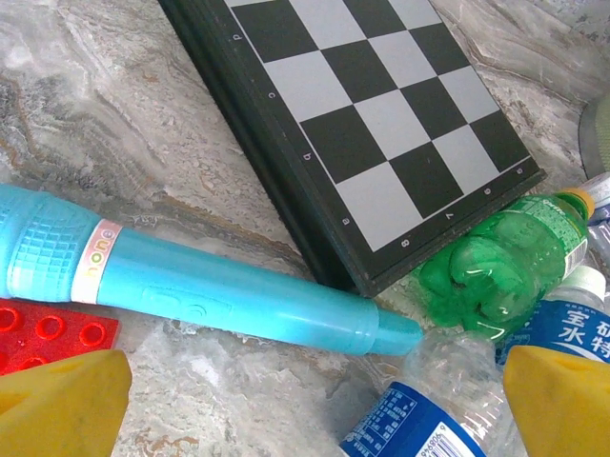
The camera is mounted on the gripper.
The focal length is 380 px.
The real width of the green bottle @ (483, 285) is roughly 2 inches.
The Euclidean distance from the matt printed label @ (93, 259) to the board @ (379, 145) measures 6 inches.
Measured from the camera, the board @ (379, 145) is 9 inches away.
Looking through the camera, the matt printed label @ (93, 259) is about 6 inches away.
